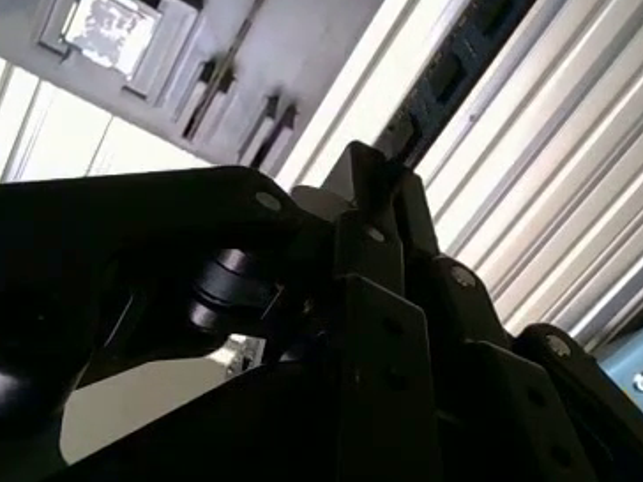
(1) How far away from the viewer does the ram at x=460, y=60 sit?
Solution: The ram at x=460, y=60 sits about 14.2 centimeters away.
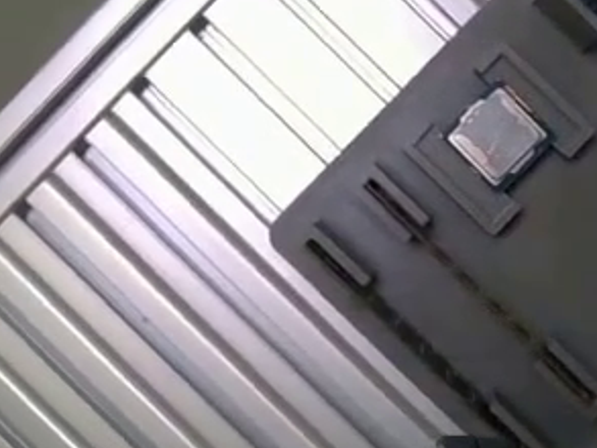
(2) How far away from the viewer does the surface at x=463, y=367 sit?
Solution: The surface at x=463, y=367 sits about 35.6 centimeters away.
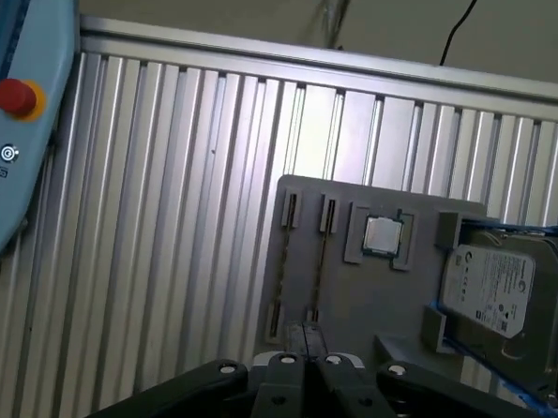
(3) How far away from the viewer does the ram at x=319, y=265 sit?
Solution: The ram at x=319, y=265 sits about 36.0 centimeters away.
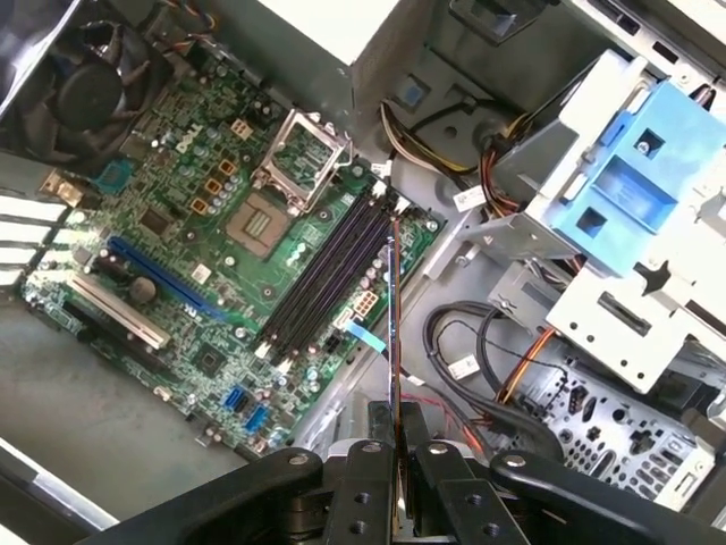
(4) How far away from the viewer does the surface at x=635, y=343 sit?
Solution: The surface at x=635, y=343 sits about 21.0 centimeters away.
